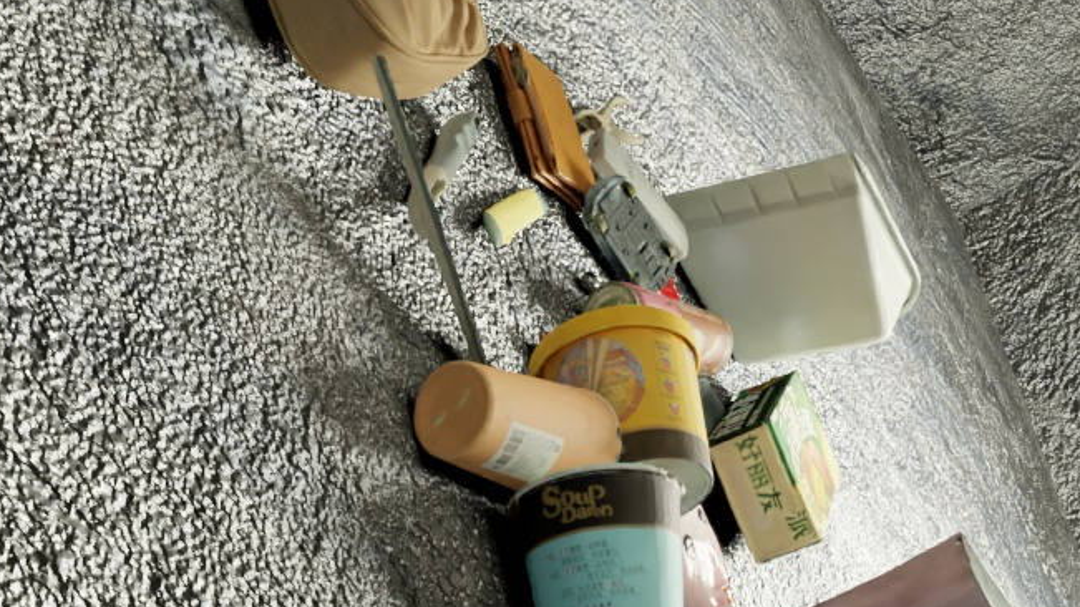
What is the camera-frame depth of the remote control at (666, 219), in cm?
138.3
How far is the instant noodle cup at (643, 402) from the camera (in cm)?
102.2
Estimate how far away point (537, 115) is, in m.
1.274
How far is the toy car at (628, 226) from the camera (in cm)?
131.0
